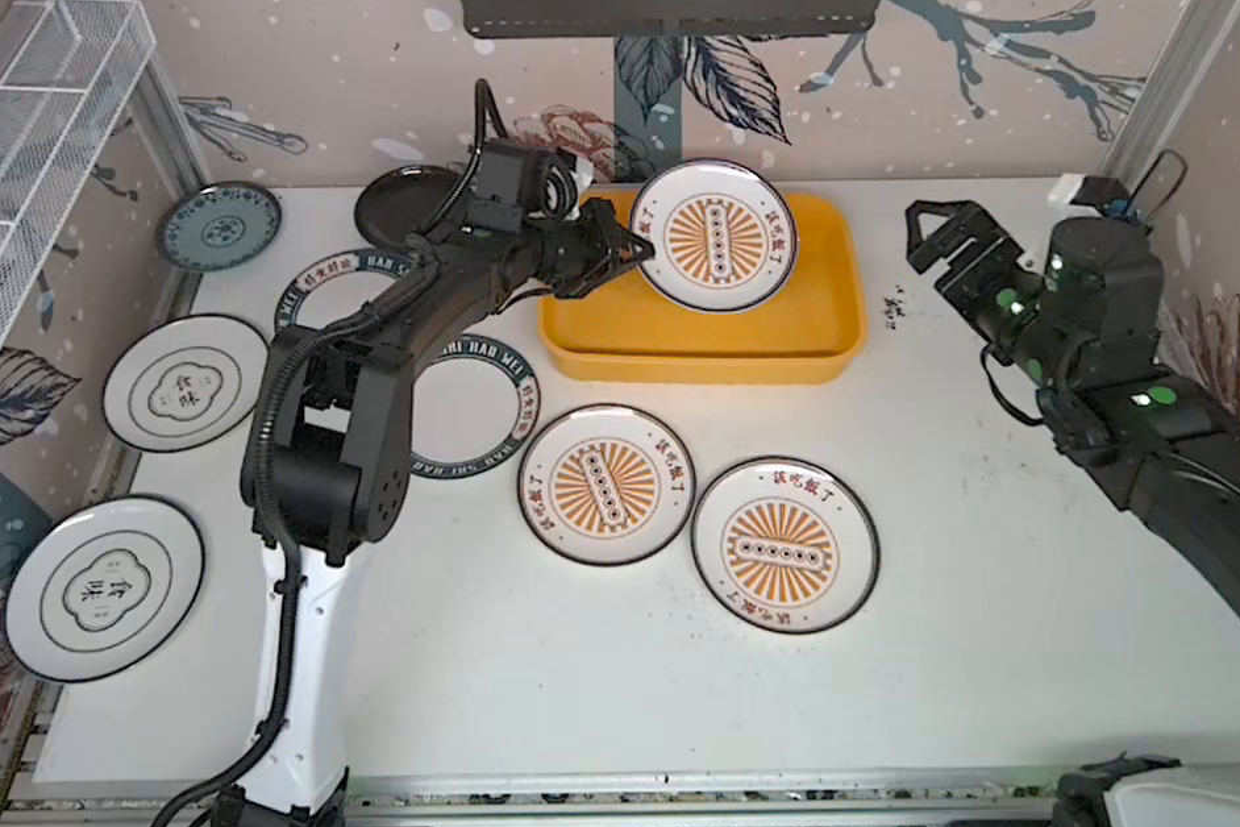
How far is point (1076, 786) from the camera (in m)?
0.68
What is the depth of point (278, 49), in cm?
110.6
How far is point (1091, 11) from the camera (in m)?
1.08
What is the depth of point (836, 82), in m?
1.16
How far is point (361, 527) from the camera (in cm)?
59.8
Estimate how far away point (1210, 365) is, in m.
1.08
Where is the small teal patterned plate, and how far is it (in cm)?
(224, 223), 120.3 cm
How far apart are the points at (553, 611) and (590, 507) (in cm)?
10.5
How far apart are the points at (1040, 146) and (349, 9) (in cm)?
86.1
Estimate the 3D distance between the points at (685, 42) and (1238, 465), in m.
0.74
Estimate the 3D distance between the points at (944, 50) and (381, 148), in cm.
70.0
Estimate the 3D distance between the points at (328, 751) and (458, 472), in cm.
33.4
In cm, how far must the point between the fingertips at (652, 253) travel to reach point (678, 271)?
3.4
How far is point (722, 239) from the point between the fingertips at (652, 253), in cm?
7.8
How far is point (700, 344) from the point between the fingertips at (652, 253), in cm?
10.7
